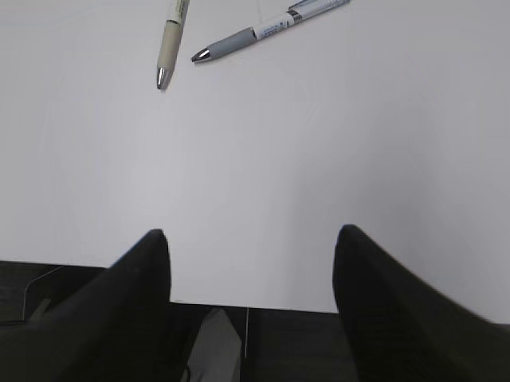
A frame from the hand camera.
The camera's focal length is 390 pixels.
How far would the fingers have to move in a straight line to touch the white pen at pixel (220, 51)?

Around 225 millimetres, I'd say.

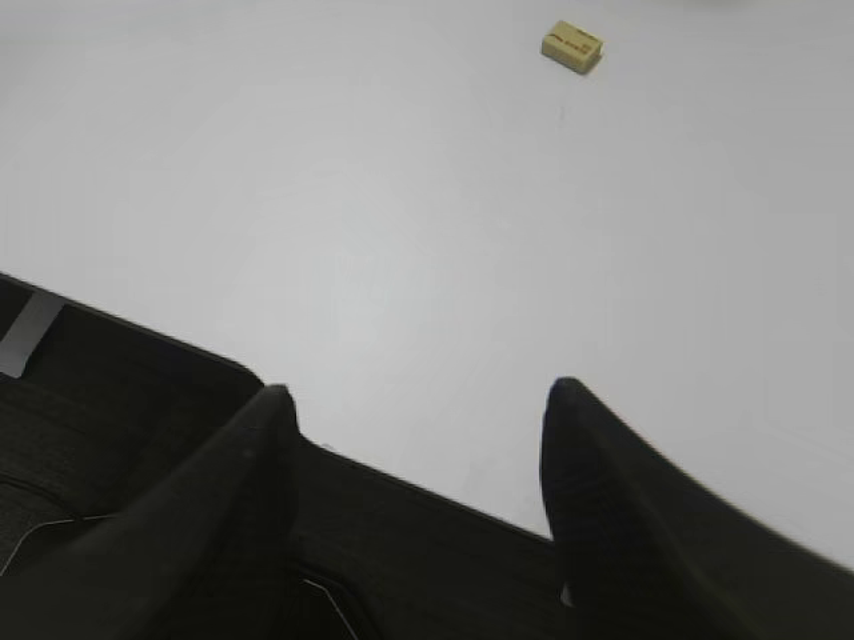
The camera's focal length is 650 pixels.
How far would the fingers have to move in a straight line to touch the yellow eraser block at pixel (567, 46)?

Around 338 millimetres, I'd say.

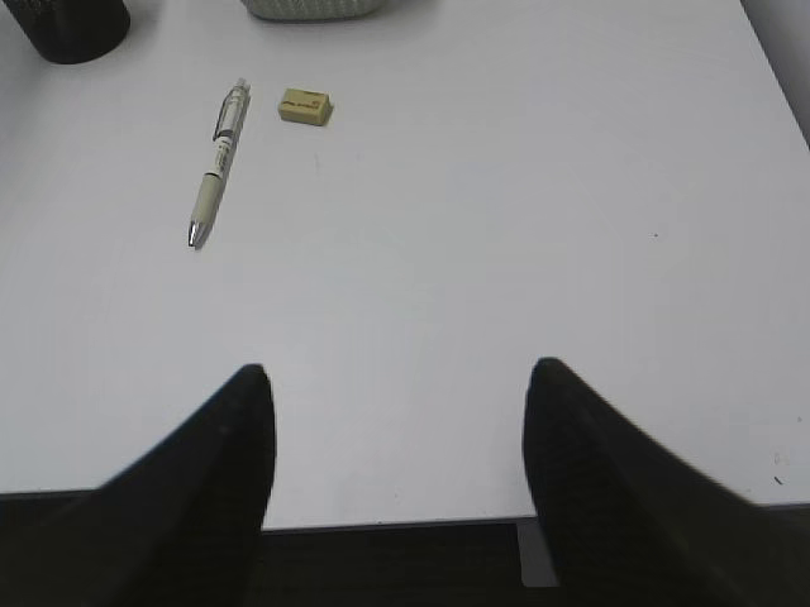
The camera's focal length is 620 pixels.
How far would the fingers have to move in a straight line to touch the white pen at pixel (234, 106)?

Around 377 millimetres, I'd say.

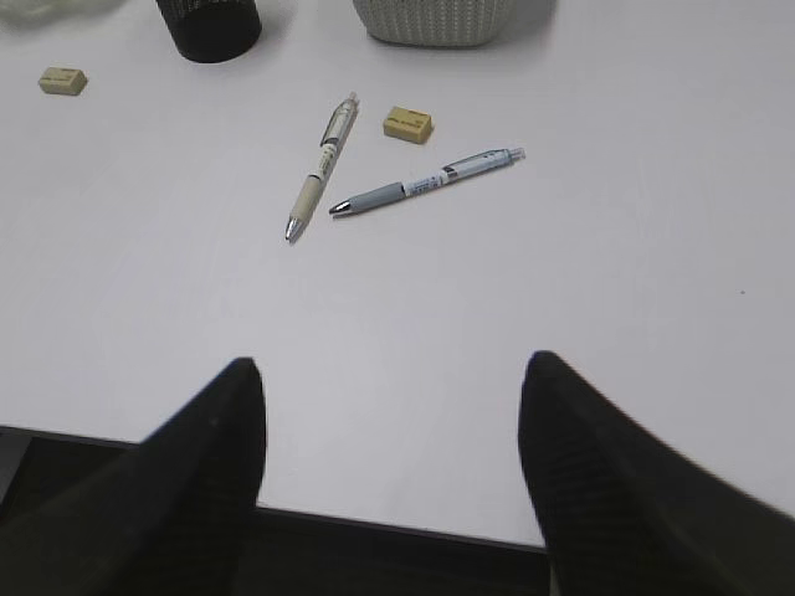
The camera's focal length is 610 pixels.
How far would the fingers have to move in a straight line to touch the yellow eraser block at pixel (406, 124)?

Around 355 millimetres, I'd say.

